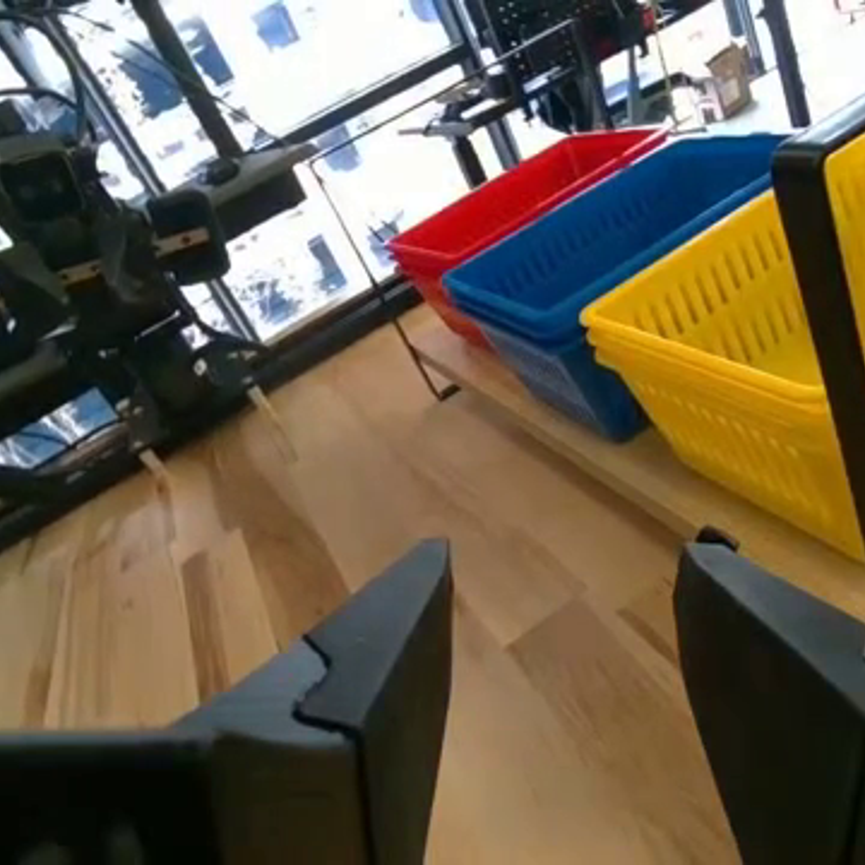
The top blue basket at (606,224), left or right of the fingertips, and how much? The lateral offset of the top blue basket at (606,224) from the gripper fingertips is 4.6 cm right.
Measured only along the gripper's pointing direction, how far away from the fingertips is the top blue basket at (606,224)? The remaining forward travel before the fingers are even with the top blue basket at (606,224) is 31.8 cm.
